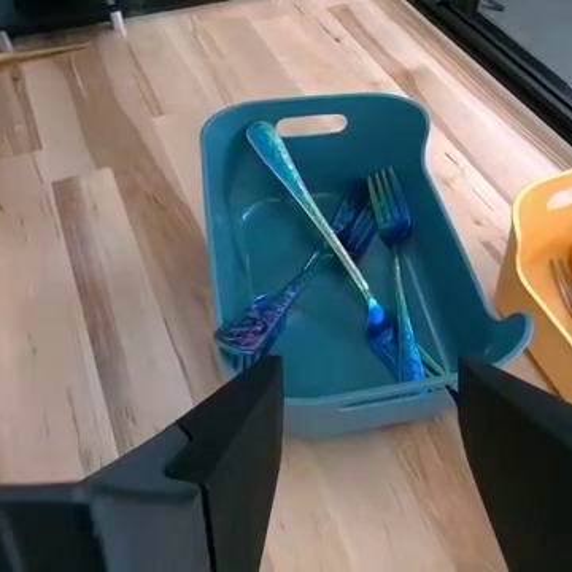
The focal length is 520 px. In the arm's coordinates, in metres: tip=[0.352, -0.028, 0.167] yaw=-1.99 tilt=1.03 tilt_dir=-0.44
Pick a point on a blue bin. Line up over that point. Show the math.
Blue bin: pixel (226, 172)
Going straight down, the gripper lands at: (340, 550)
Error right in the image ≈ -0.072 m
Error up in the image ≈ 0.209 m
Image right, in the arm's axes = (cos(yaw), sin(yaw)) = (cos(-1.99), sin(-1.99)) = (-0.407, -0.913)
Image up, in the arm's axes = (-sin(yaw), cos(yaw)) = (0.913, -0.407)
Move = error right × image right + error up × image up = -0.072 × (-0.407, -0.913) + 0.209 × (0.913, -0.407) = (0.220, -0.019) m
New position = tip + move = (0.352, -0.028) + (0.220, -0.019) = (0.572, -0.047) m
Length of the move = √(0.220² + (-0.019)²) = 0.221 m
Already lined up (within 0.02 m)? 0.221 ≥ 0.02, so no
